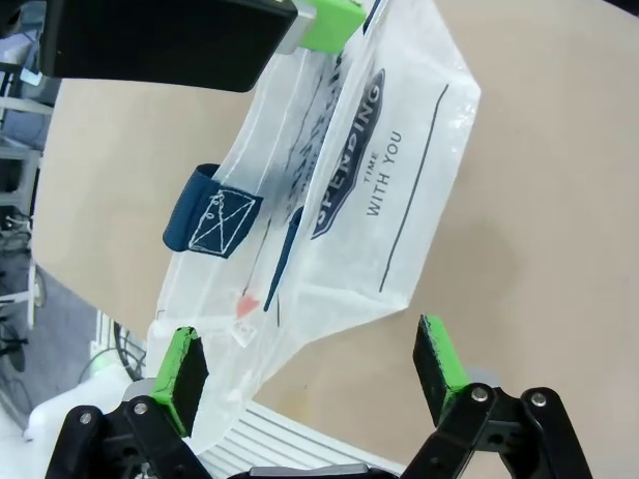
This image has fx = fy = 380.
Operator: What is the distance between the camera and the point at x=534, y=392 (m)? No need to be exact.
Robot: ~0.09 m
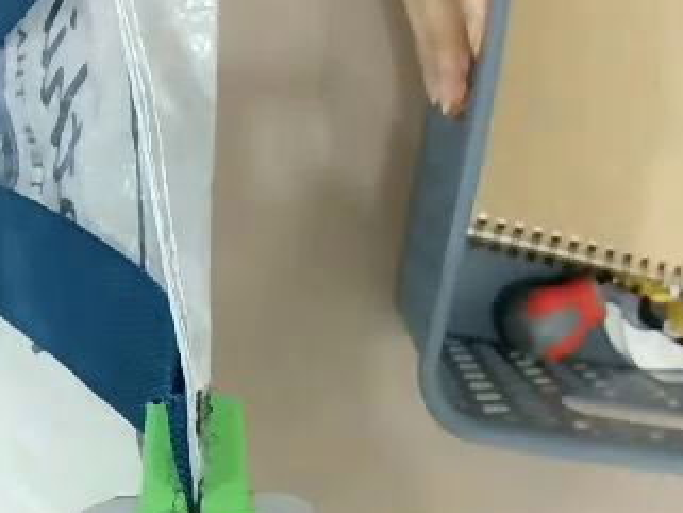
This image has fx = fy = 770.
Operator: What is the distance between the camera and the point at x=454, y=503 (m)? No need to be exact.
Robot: ~0.39 m
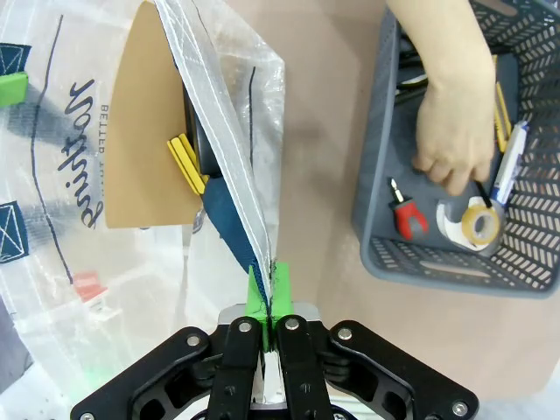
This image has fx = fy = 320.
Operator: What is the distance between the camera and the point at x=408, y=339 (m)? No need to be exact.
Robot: ~0.39 m
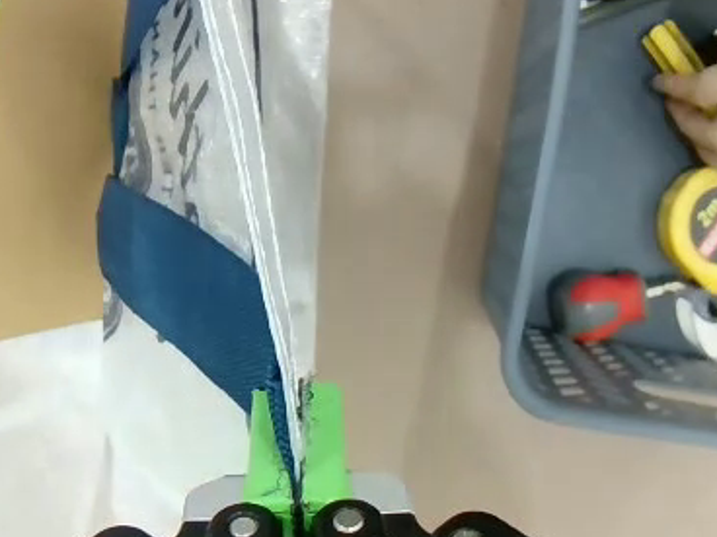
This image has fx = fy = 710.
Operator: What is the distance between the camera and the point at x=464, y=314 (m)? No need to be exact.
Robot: ~0.37 m
